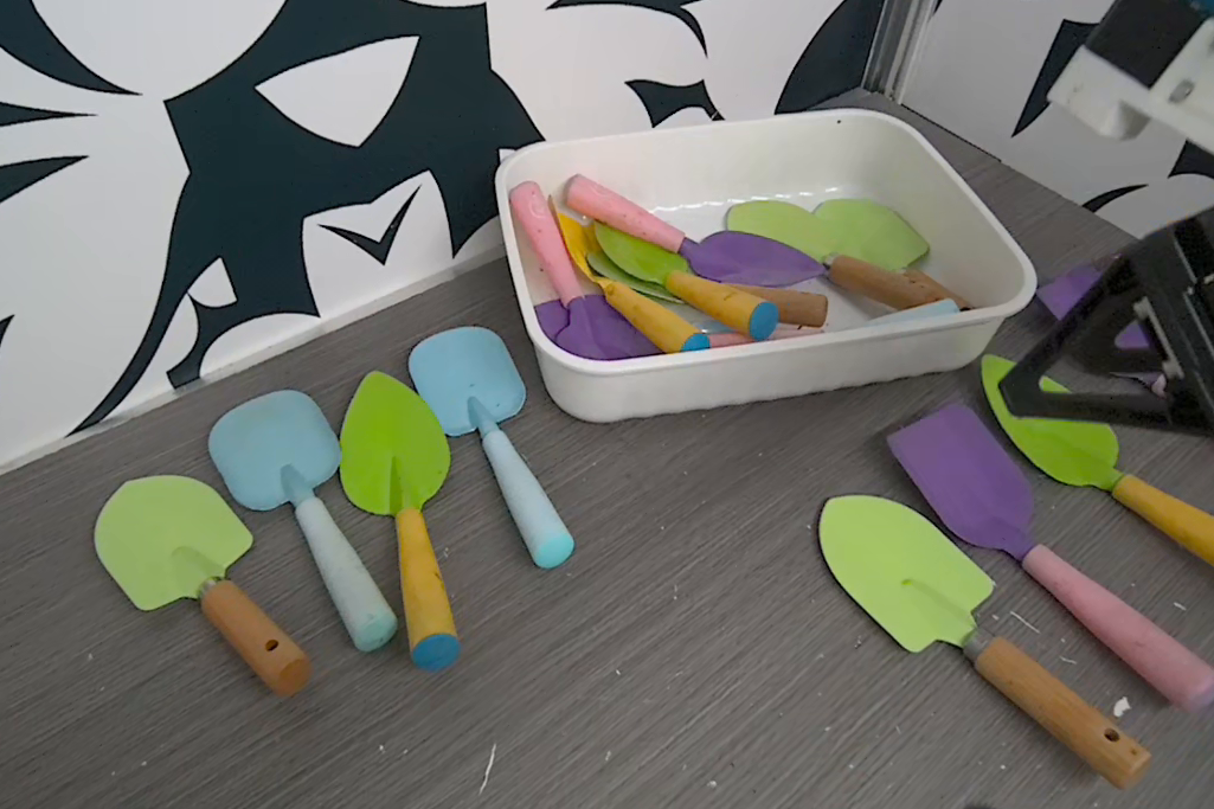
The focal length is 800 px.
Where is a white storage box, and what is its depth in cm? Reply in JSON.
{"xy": [683, 174], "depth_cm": 67.2}
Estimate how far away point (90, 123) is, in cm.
46.7
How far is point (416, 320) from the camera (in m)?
0.620
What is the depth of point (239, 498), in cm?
49.5
